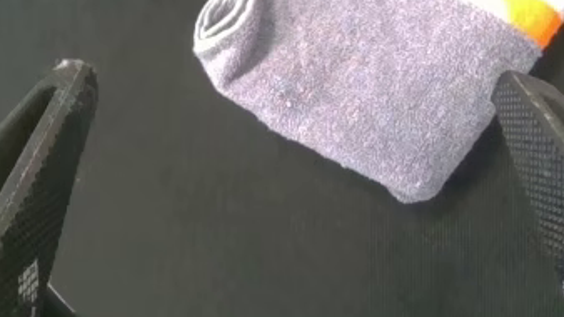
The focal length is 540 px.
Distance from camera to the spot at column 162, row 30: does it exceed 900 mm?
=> no
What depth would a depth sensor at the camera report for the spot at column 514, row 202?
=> ~313 mm
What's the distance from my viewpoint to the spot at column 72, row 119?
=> ~109 mm
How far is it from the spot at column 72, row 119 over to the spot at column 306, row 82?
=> ~187 mm
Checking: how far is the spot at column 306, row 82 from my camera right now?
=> ~284 mm
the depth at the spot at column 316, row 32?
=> ~289 mm
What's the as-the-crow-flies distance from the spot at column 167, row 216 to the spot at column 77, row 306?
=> ~107 mm
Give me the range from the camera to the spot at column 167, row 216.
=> ~381 mm
